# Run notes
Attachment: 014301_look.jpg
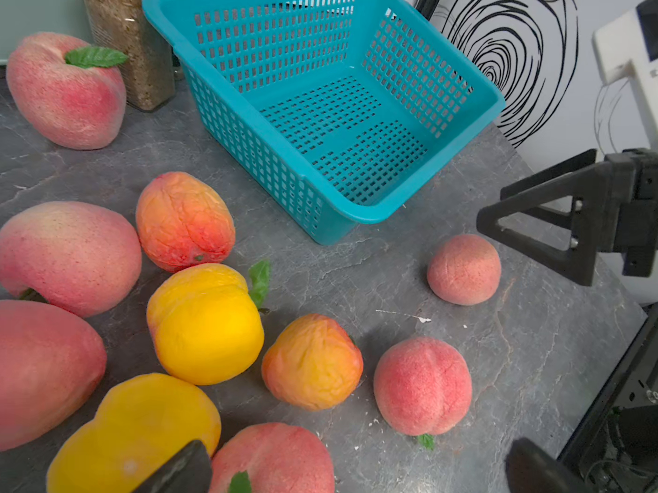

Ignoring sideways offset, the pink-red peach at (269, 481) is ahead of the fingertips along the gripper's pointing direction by 4.1 centimetres.
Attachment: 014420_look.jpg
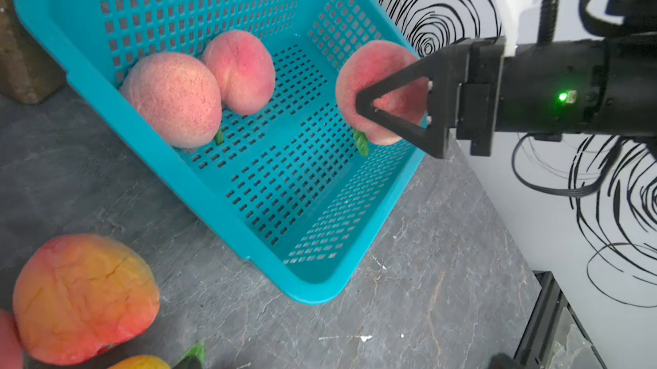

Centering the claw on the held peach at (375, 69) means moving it 2.5 centimetres to the right and 6.8 centimetres up.
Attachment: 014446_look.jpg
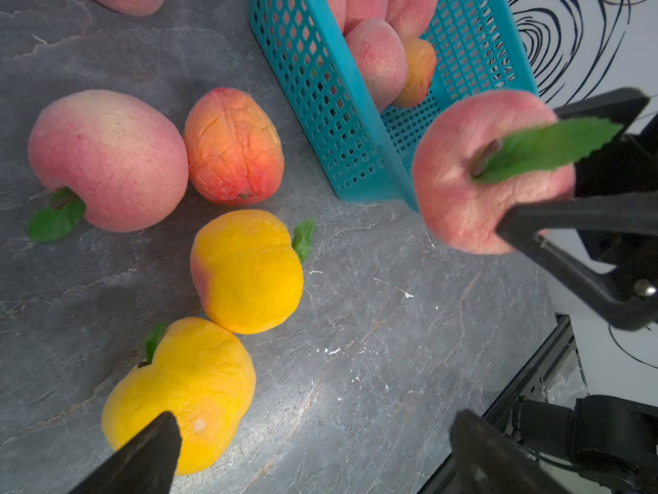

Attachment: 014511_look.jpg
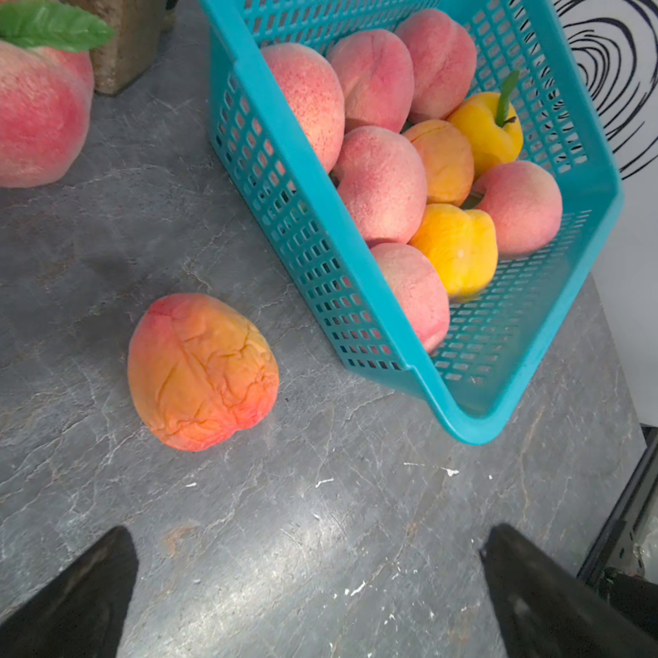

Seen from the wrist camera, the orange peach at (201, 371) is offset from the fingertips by 4.6 centimetres to the left.
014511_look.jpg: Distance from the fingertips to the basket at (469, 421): 11.9 centimetres.
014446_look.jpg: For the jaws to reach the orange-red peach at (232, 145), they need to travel 5.2 centimetres to the left, 6.6 centimetres up and 13.3 centimetres forward.
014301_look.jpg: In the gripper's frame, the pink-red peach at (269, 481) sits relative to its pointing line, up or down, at 8.0 centimetres down.
